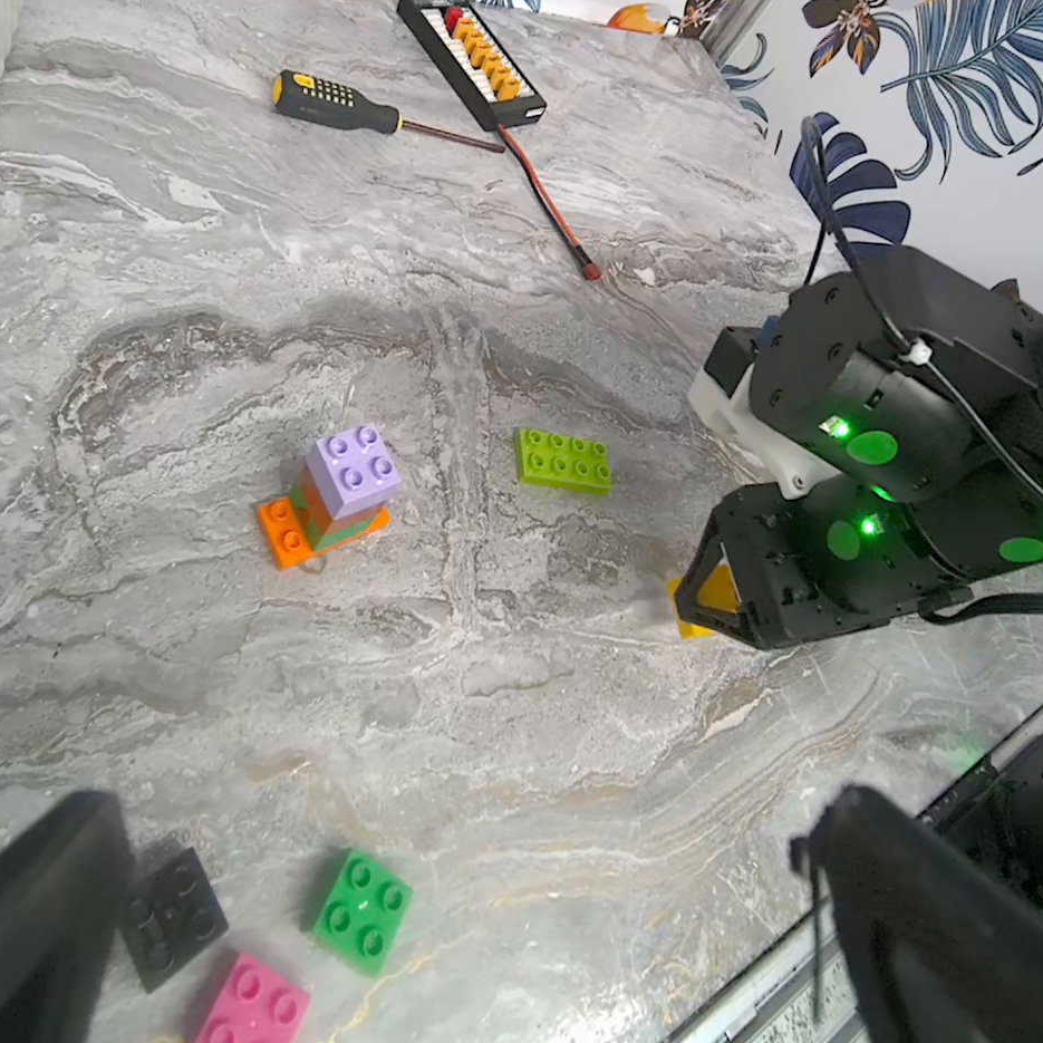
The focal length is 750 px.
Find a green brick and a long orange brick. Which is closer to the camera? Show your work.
Green brick: pixel (361, 909), depth ≈ 30.5 cm
Long orange brick: pixel (283, 532), depth ≈ 37.8 cm
Comparison: 30.5 < 37.8
Closer to the camera: green brick
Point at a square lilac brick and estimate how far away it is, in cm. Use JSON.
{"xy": [353, 471], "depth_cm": 34.8}
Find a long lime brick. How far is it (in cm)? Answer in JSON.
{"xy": [562, 460], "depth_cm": 47.4}
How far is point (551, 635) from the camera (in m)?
0.42
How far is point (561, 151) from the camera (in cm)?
65.9
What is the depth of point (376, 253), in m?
0.51
